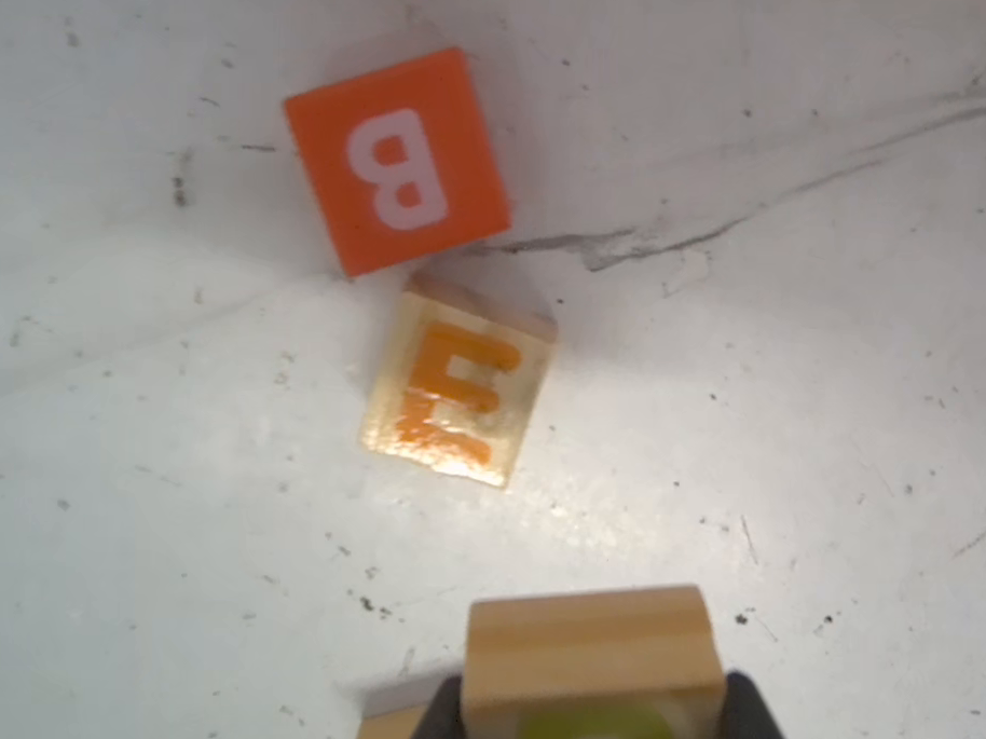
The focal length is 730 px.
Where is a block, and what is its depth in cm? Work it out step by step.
Position in the image: (592, 686)
Edges: (467, 731), (718, 713)
Size in the image = sqrt((718 - 467)^2 + (731 - 713)^2) = 252 px
Physical size ≈ 2.9 cm
Depth = focal length * physical size / size in the image = 730 * 2.9 / 252 = 8.4 cm
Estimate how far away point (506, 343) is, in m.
0.132
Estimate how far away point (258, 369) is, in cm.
14.3
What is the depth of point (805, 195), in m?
0.144
